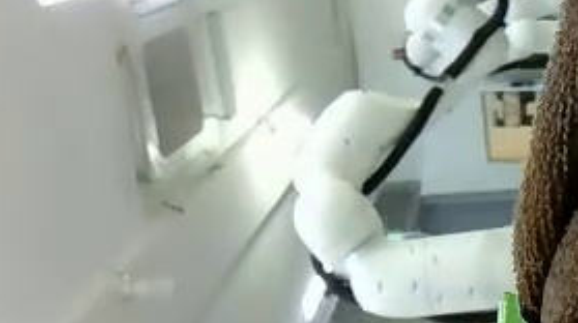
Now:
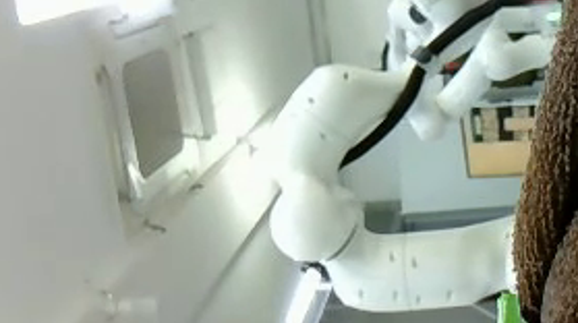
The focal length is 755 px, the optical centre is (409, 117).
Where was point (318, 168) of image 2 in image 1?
[341, 171]
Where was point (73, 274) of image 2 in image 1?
[90, 253]
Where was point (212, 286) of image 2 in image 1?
[230, 265]
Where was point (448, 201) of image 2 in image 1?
[469, 183]
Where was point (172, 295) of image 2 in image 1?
[190, 274]
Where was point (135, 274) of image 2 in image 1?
[153, 253]
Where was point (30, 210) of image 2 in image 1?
[48, 189]
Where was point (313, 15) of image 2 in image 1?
out of view
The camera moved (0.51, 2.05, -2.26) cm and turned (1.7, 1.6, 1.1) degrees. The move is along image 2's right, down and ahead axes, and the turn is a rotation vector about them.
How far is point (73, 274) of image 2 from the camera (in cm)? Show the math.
Same point in image 1: (90, 253)
Lens distortion: too large to triangulate
Depth by eye ~ 247.3 cm
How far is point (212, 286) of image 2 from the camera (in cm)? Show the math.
Same point in image 1: (230, 265)
Lens distortion: too large to triangulate
Depth by eye ~ 367.3 cm
